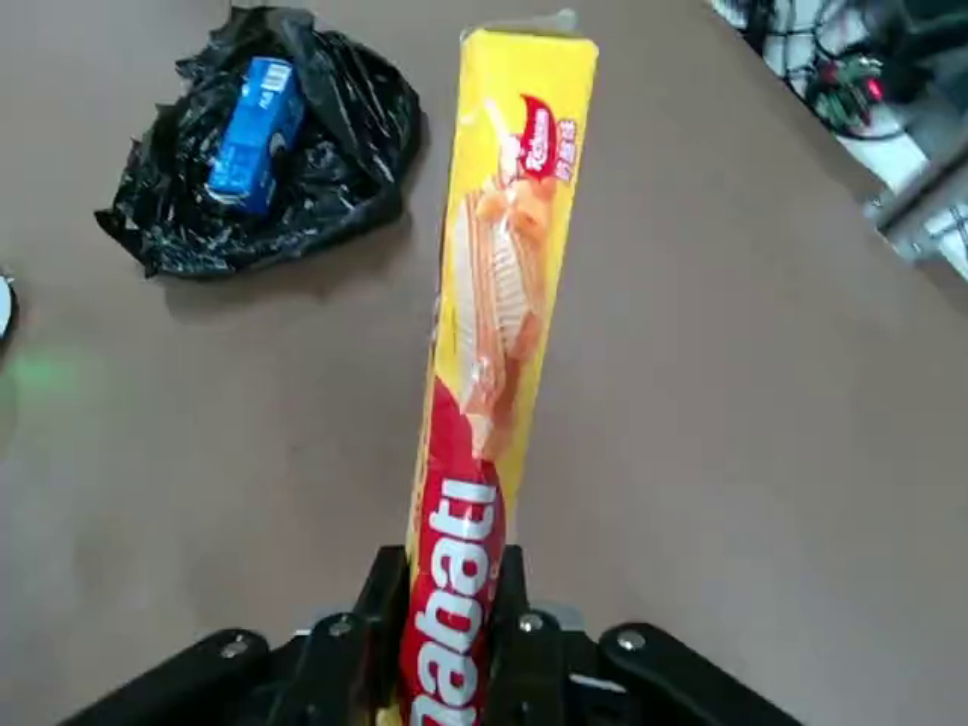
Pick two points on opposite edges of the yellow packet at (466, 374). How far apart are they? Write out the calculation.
Physical span ≈ 2.1 cm
Opposite edges: (428, 368), (537, 386)
Apparent span = √((537 − 428)² + (386 − 368)²) = 110 px
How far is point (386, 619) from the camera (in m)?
0.119
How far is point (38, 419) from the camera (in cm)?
70.5
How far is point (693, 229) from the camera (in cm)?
63.8
